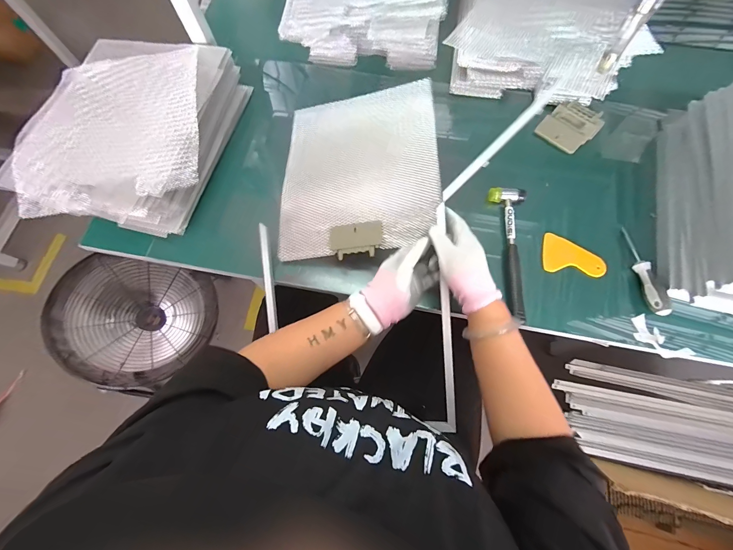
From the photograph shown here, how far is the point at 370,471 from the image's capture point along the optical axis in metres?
0.276

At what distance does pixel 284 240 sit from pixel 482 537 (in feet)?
1.465

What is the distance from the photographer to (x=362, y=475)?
0.887 feet

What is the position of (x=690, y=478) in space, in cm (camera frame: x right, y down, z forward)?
(63.7, 40.1, 61.4)

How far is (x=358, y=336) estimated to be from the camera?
427 millimetres

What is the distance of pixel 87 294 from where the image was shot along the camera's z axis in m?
0.876

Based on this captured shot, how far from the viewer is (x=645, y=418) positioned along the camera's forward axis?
63.6cm

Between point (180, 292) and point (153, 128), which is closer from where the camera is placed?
point (153, 128)

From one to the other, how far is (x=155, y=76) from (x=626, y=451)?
45.23 inches

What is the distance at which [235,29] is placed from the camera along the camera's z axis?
2.876 feet

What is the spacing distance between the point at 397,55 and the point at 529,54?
0.850ft

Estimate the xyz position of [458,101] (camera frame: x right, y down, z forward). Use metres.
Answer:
(0.203, -0.381, 0.688)

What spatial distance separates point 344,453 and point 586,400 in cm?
60.0

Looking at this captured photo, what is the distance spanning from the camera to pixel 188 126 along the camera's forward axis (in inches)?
20.48

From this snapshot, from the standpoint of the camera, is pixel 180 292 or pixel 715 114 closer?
pixel 715 114

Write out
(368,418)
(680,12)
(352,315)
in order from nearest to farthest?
(368,418) < (352,315) < (680,12)

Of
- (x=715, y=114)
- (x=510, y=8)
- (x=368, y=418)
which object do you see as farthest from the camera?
(x=510, y=8)

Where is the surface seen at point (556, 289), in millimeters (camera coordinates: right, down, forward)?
(482, 38, 793)

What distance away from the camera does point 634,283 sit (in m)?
0.528

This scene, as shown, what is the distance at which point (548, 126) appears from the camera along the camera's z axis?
60.8 centimetres

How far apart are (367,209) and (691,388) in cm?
73.6

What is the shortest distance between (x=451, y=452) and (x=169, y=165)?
0.559m

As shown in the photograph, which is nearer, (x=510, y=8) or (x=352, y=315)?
(x=352, y=315)
